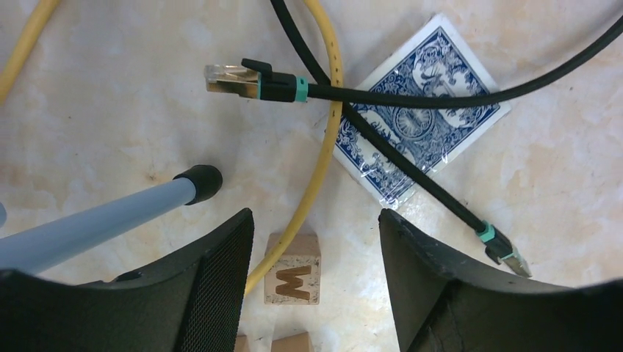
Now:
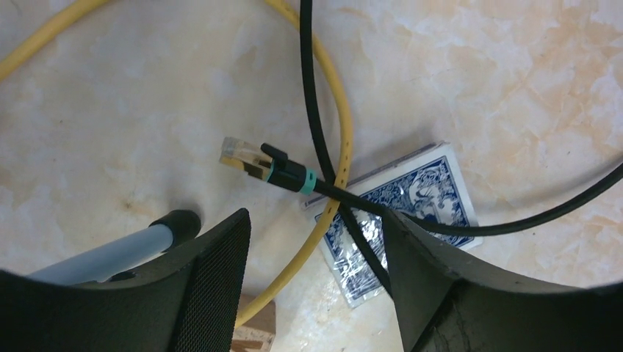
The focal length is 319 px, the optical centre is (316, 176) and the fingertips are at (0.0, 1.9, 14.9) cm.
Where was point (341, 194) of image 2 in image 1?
[338, 92]
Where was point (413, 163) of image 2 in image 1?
[409, 45]
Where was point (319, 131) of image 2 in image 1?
[302, 43]
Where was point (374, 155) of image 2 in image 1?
[367, 57]
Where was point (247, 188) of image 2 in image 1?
[255, 128]
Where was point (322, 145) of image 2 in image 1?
[307, 54]
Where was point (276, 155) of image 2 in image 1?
[259, 67]
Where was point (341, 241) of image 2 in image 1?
[359, 148]
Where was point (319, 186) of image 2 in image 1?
[313, 90]
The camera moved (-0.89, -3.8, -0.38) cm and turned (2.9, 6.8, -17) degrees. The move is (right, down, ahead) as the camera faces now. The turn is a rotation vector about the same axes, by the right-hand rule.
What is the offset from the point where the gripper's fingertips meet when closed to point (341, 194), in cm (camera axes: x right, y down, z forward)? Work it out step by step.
In image 1: (338, 92)
Lens distortion: small
Without the rotation = (338, 92) rotated by (-2.9, -6.8, 17) degrees = (321, 114)
Disparity in y = 114 − 194 = -80 px
Pixels from centre = 114 − 176 = -62 px
Depth = (focal length × move down − pixels from centre × move ahead) / disparity = (319 × (-3.8) − (-62) × (-0.38)) / (-80) = (-1212.2 − 23.56) / (-80) = -1235.76 / (-80) = 15.4 cm
Right of the camera = (x − centre x) × depth / focal length = (341 − 316) × 15.4 / 319 = 1.2 cm
Down from the camera = (y − centre y) × depth / focal length = (194 − 176) × 15.4 / 319 = 0.9 cm
From the fingertips = (right, down, depth) − fingertips = (1.2, 0.9, 15.4) − (0.0, 1.9, 14.9) = (1.2, -1.0, 0.5) cm
Between the fingers? maybe
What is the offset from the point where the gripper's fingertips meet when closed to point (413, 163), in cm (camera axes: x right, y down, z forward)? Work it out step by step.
In image 1: (409, 45)
Lens distortion: small
Without the rotation = (409, 45) rotated by (-2.9, -6.8, 17) degrees = (398, 93)
Disparity in y = 93 − 163 = -70 px
Pixels from centre = 93 − 176 = -83 px
Depth = (focal length × move down − pixels from centre × move ahead) / disparity = (319 × (-3.8) − (-83) × (-0.38)) / (-70) = (-1212.2 − 31.54) / (-70) = -1243.74 / (-70) = 17.8 cm
Right of the camera = (x − centre x) × depth / focal length = (413 − 316) × 17.8 / 319 = 5.4 cm
Down from the camera = (y − centre y) × depth / focal length = (163 − 176) × 17.8 / 319 = -0.7 cm
From the fingertips = (right, down, depth) − fingertips = (5.4, -0.7, 17.8) − (0.0, 1.9, 14.9) = (5.4, -2.6, 2.9) cm
Between the fingers? no
